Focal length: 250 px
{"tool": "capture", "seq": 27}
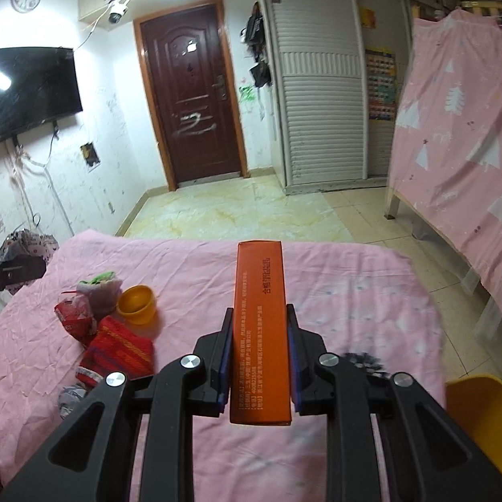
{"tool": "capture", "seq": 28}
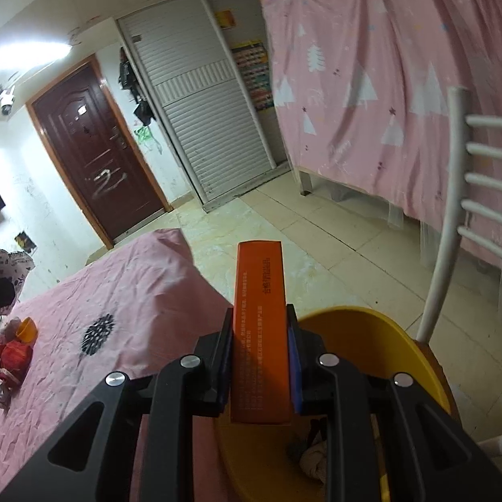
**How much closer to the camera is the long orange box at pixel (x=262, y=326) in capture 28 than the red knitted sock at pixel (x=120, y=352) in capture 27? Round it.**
0.06m

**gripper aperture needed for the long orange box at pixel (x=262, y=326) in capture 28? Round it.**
approx. 0.02m

